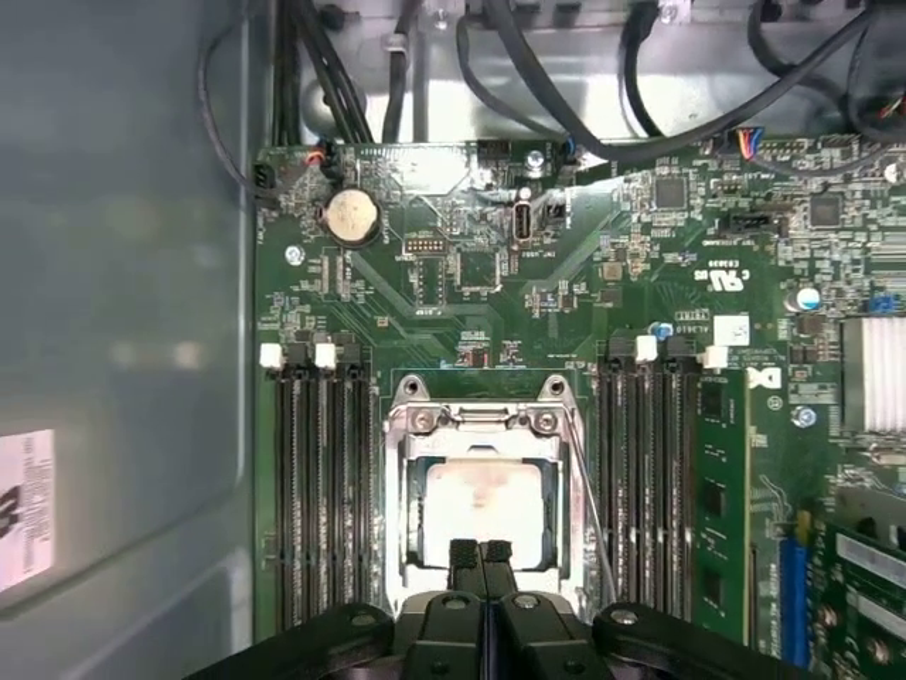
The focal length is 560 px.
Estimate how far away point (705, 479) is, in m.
0.197
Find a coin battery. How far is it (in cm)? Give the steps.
Location: (350, 216)
Opposite edges: (332, 197), (370, 235)
Size in the image = √((370 - 332)² + (235 - 197)²) = 54 px
Real size ≈ 2.1 cm
Distance from the camera = focal length × real size / size in the image = 560 × 2.1 / 54 = 21.8 cm
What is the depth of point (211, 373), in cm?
19.4
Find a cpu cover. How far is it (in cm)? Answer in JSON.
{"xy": [482, 420], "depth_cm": 21.0}
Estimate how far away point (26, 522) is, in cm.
11.3
